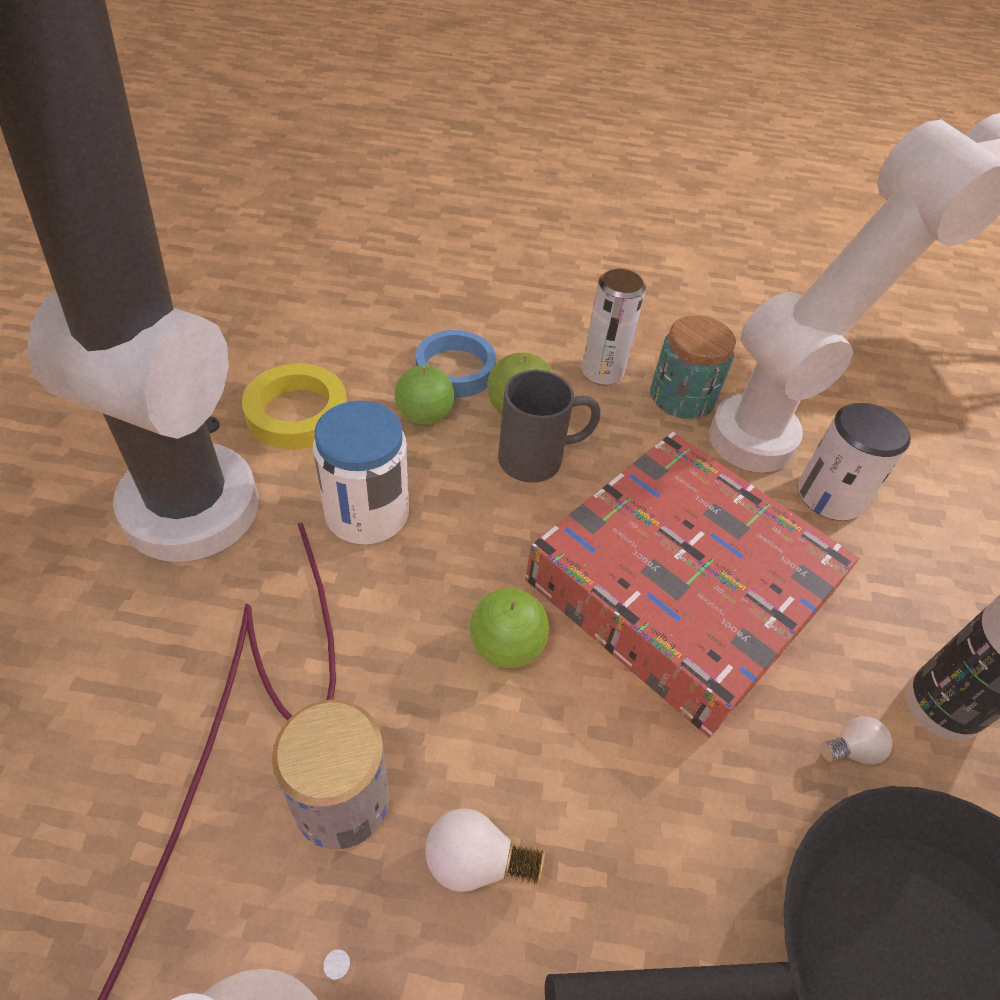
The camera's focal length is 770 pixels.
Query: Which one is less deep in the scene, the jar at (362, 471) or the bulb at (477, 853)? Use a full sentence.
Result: Comparing the jar at (362, 471) and the bulb at (477, 853), the smaller distance from the camera belongs to the bulb.
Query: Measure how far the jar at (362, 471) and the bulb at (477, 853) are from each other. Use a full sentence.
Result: Going straight from the jar at (362, 471) to the bulb at (477, 853) covers 32.5 cm.
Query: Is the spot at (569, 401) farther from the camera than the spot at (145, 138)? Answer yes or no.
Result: No
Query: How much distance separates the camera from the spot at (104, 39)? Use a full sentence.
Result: The camera is separated from the spot at (104, 39) by 45.4 cm.
